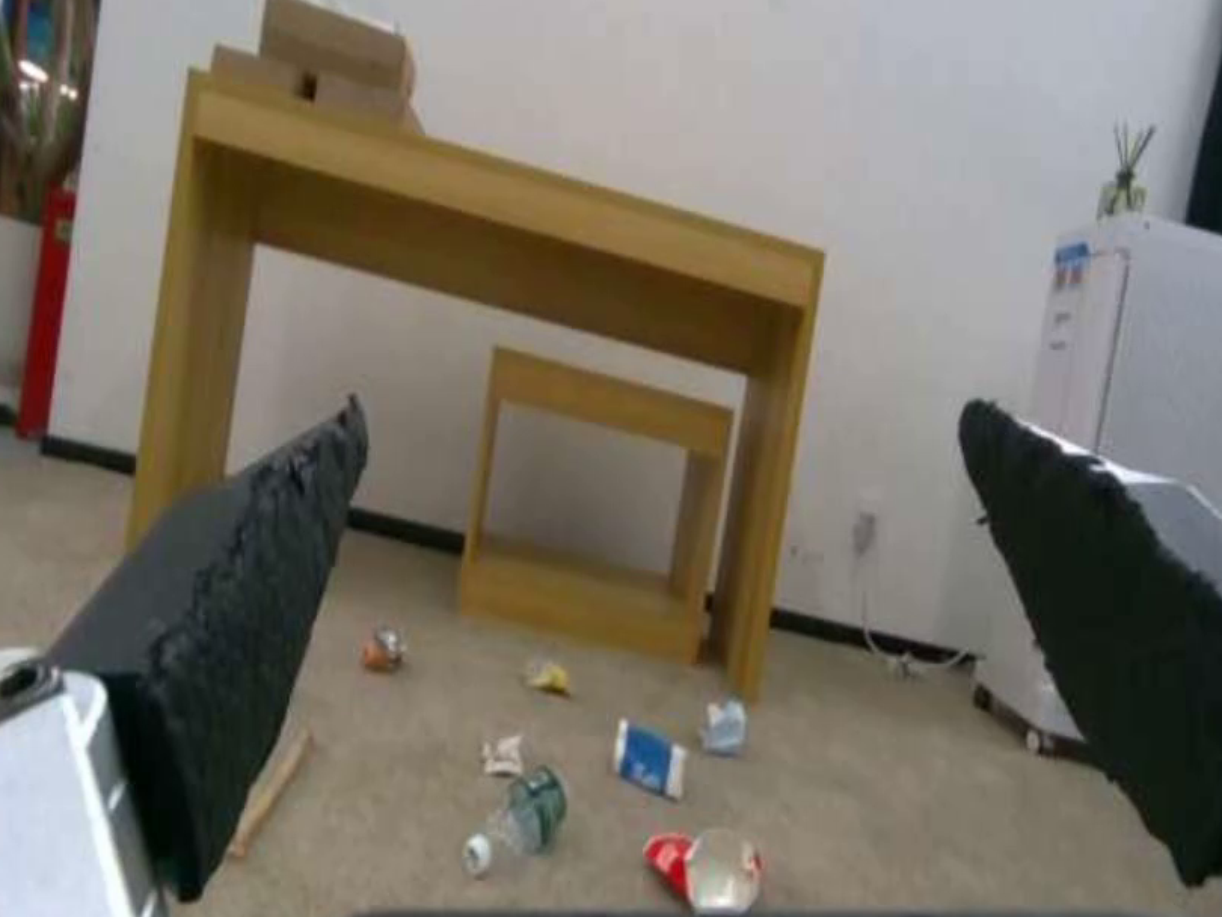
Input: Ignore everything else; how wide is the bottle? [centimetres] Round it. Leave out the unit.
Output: 8
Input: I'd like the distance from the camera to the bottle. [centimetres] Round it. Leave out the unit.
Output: 95
